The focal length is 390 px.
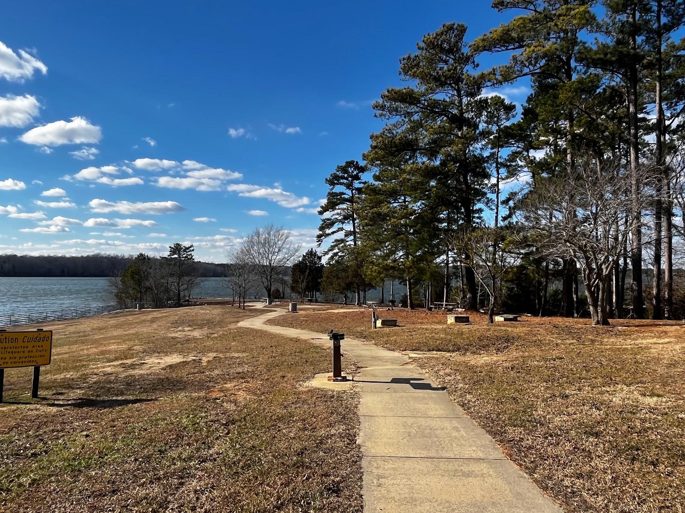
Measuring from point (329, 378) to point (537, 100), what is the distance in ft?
56.6

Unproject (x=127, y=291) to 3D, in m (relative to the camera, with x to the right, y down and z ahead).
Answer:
(-29.54, 4.85, 53.50)

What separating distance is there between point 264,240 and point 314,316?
58.7 feet

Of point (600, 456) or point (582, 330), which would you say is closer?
point (600, 456)

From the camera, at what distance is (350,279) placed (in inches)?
1495

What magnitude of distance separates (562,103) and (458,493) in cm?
1699

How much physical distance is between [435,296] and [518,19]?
1300 inches

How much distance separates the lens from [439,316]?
19.8 metres

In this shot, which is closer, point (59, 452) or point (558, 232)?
point (59, 452)

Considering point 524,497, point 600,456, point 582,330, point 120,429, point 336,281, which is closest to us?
point 524,497

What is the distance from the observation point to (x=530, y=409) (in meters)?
5.54

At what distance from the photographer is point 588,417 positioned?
16.7 feet

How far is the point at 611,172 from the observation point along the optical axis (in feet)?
43.1

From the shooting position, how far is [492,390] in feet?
21.4

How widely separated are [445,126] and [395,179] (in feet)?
13.0

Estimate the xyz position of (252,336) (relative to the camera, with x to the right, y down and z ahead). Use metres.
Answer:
(-3.49, 3.12, 15.14)

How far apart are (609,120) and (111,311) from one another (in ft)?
164

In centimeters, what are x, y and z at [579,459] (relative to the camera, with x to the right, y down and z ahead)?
(248, 212, 407)

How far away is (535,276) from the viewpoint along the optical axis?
20.3 meters

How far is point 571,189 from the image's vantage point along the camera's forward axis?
13477mm

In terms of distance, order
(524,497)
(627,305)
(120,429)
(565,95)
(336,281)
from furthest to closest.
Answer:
(336,281)
(627,305)
(565,95)
(120,429)
(524,497)

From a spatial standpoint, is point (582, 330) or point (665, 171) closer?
point (582, 330)

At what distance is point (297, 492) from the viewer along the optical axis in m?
3.45
